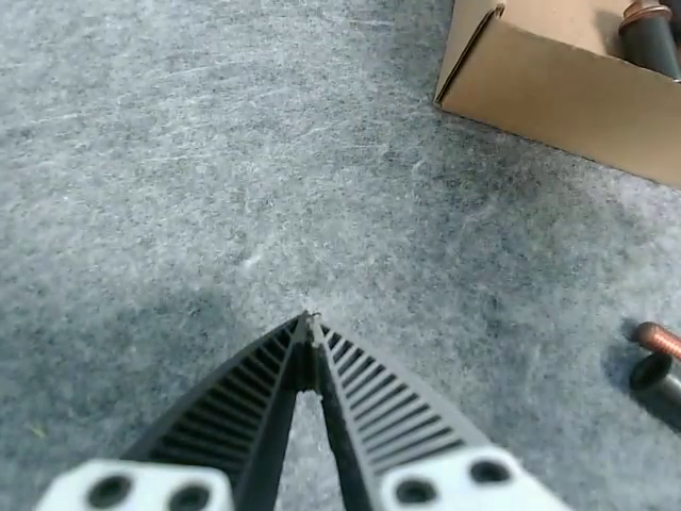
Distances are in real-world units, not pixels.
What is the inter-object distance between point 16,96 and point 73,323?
8.8 cm

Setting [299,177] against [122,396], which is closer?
[122,396]

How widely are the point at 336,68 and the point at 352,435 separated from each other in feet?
0.511

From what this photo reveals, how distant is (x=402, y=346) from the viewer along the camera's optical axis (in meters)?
0.160

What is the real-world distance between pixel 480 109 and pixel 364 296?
8.9cm

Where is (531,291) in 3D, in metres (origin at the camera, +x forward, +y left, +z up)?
(0.175, -0.069, -0.012)

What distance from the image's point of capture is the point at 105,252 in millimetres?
157

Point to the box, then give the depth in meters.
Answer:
(563, 91), 0.170 meters

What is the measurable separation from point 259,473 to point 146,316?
0.084 m

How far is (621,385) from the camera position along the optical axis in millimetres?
168

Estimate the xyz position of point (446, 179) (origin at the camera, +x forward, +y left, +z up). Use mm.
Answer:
(186, -41, 30)

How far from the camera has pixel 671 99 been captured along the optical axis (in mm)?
161

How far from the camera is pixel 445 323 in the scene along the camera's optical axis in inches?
6.51

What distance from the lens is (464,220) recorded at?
0.592 ft

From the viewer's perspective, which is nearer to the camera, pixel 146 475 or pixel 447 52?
pixel 146 475

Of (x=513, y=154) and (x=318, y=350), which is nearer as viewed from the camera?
(x=318, y=350)

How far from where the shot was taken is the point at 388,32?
0.679 ft

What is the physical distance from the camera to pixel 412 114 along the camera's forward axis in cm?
19.4
